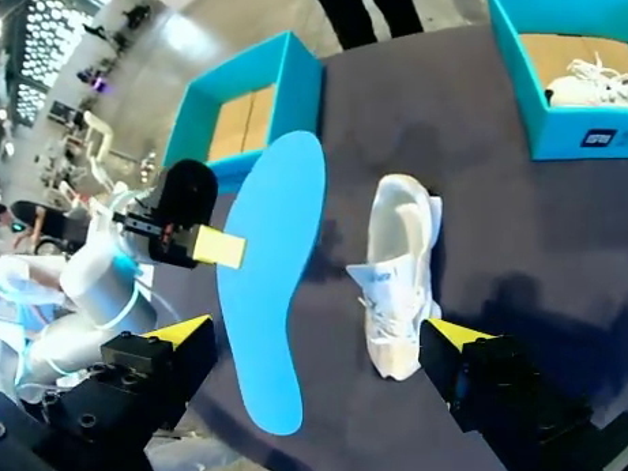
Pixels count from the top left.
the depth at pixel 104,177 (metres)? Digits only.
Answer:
1.88
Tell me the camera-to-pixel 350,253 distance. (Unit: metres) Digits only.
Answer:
0.49
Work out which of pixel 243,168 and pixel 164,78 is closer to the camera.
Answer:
pixel 243,168
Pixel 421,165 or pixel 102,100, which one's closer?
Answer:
pixel 421,165
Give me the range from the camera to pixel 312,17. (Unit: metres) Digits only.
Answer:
1.89
